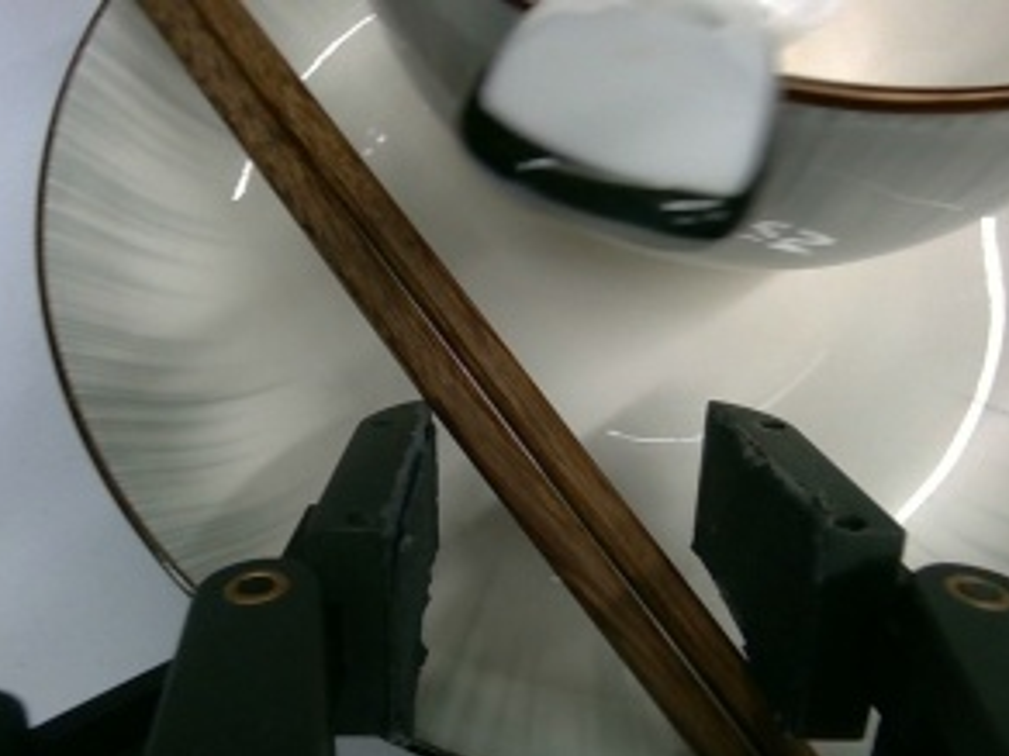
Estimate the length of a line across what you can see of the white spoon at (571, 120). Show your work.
Real size ≈ 1.8 cm
Edge pixels: (464, 120), (772, 120)
Size in the image = 772 - 464 = 308 px
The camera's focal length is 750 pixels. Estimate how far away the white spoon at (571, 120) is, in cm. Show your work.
Distance from the camera = focal length * real size / size in the image = 750 * 1.8 / 308 = 4.4 cm
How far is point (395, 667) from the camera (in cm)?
7.1
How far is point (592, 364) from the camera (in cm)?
12.8
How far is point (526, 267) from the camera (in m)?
0.133
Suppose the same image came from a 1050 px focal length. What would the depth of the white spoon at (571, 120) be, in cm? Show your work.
Distance from the camera = focal length * real size / size in the image = 1050 * 1.8 / 308 = 6.1 cm
